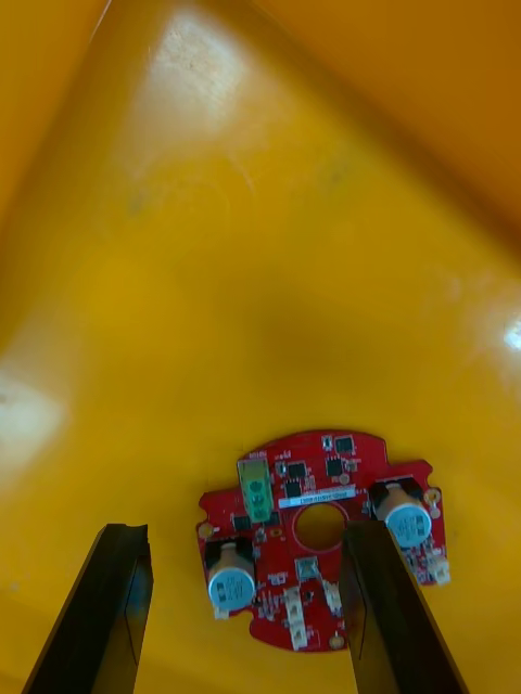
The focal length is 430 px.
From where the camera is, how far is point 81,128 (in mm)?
120

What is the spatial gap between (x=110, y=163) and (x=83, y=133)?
1.1 centimetres

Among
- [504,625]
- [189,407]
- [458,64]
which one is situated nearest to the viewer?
[458,64]

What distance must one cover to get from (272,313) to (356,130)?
6.0cm

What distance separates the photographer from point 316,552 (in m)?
0.16

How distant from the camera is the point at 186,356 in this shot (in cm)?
14.2

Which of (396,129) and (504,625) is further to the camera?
(504,625)

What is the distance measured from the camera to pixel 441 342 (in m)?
0.14

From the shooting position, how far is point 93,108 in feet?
0.39

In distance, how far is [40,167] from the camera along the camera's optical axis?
0.12m

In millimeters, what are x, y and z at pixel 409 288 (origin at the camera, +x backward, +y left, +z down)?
(-139, -52, -15)

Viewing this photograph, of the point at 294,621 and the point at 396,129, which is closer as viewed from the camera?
the point at 396,129

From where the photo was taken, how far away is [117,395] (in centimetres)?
14.5

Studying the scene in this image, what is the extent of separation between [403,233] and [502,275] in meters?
0.04

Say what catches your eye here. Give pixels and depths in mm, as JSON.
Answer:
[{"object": "round red circuit board", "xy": [314, 530], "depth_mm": 159}]

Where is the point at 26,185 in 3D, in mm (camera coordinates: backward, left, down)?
(-124, 65, -44)

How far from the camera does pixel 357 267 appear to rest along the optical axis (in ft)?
0.45

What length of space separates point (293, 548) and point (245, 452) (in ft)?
0.14
